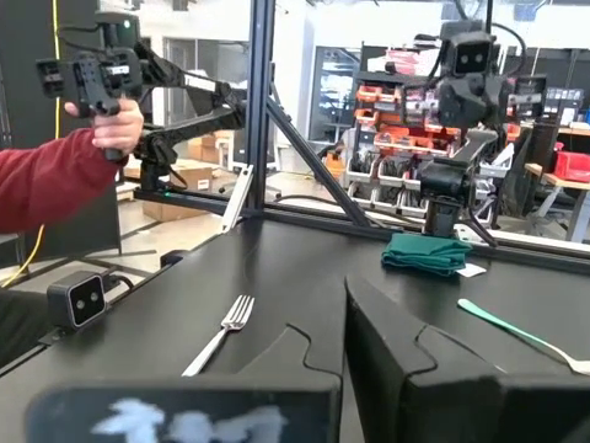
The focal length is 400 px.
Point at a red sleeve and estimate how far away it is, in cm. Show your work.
Location: (46, 179)
Endpoints: (39, 148), (51, 221)
Span in pixels = √((51 - 39)² + (221 - 148)²) = 74 px
Real span ≈ 11.6 cm
Distance = focal length · real span / span in pixels = 400 · 11.6 / 74 = 62.7 cm
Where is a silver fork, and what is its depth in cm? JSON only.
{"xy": [236, 318], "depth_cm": 44.0}
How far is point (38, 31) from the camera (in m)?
2.034
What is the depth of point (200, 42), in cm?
486.6
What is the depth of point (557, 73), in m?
3.660
